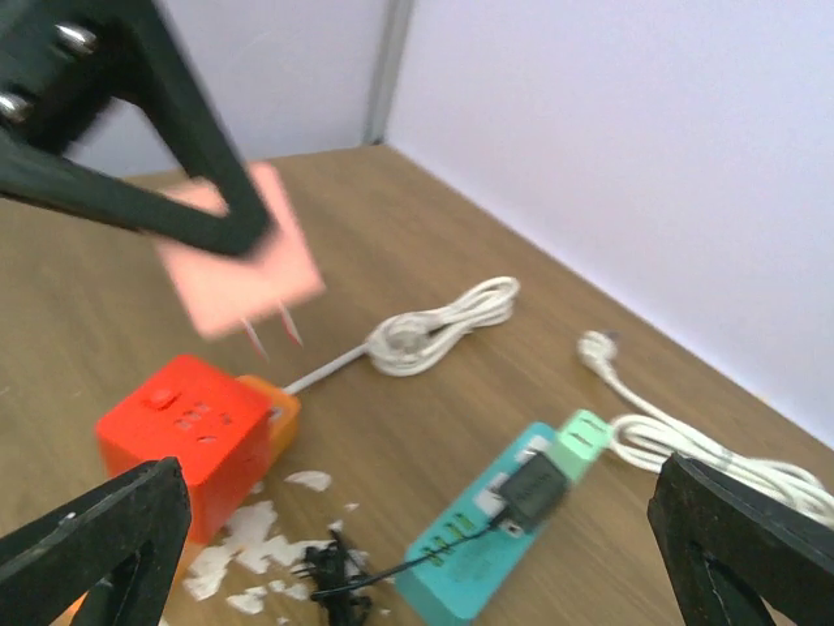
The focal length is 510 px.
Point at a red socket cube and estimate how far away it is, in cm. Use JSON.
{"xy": [184, 437], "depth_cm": 23.4}
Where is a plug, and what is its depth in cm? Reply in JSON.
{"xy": [533, 487], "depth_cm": 27.5}
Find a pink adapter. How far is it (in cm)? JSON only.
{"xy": [241, 268], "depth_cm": 15.2}
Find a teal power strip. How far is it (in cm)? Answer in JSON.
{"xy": [456, 560], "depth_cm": 28.6}
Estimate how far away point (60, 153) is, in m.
0.155
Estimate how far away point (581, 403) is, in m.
0.457
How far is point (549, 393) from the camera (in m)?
0.457
